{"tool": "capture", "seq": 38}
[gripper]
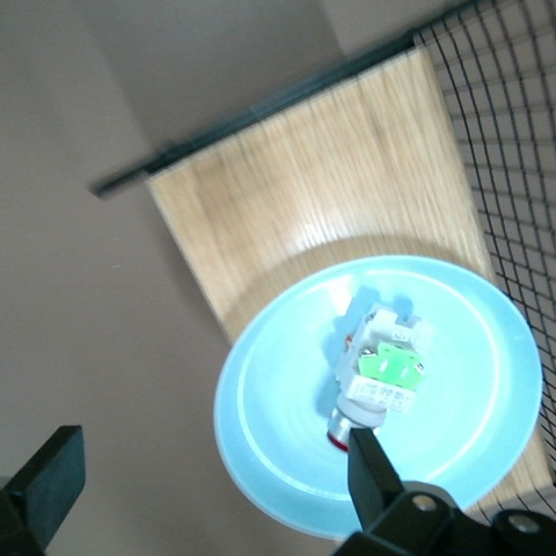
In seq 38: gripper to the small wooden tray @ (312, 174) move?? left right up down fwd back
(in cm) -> 4.5 cm right, 11.2 cm up, 7.8 cm forward
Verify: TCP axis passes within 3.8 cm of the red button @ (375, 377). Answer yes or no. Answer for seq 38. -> no
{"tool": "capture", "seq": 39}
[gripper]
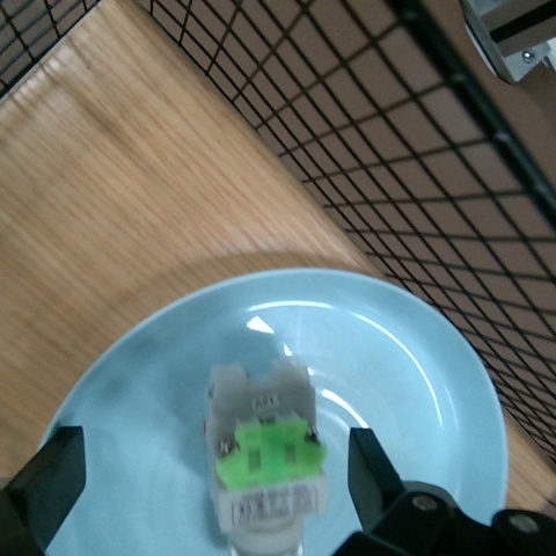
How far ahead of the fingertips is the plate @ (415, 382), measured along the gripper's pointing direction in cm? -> about 2.1 cm
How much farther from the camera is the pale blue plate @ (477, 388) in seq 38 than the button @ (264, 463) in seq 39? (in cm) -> 12.4 cm
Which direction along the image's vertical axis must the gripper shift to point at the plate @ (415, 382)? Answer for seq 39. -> up
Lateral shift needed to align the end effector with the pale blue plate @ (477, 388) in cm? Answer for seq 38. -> 15.0 cm right
